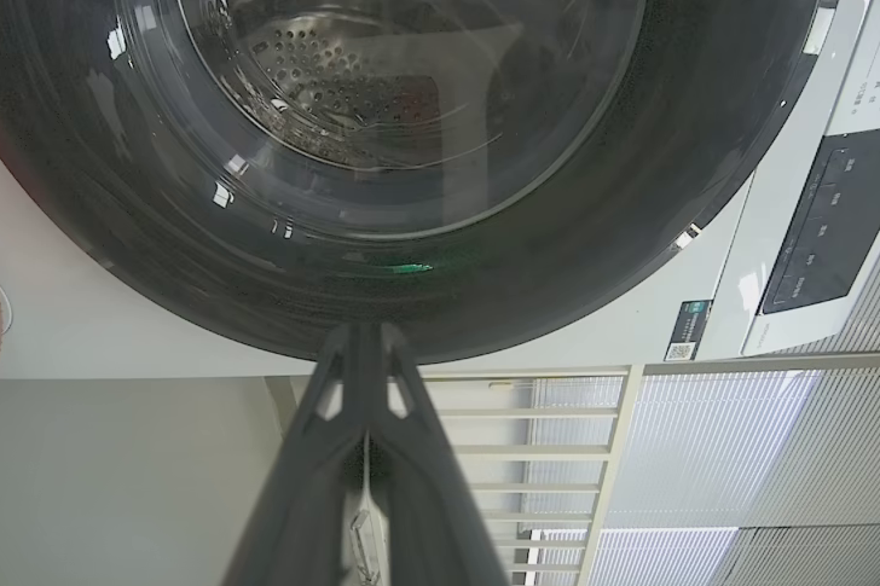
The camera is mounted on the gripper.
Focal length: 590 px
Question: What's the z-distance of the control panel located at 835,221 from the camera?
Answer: Approx. 0.421 m

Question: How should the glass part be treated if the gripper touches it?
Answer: Gently, without knocking or scratching it.

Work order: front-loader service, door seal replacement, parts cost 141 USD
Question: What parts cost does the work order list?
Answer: 141 USD

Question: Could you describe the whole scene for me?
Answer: The view is turned on its side, with a white appliance and its big round dark door filling the upper part. A dark two-fingered gripper reaches in from the bottom edge. Behind it are a plain wall, a pale barred frame and slatted blinds.

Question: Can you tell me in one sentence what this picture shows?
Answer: A dark gripper points at the round glass door of a white front-loading washing machine, seen sideways in a room with blinds.

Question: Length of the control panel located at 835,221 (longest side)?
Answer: Approx. 0.151 m

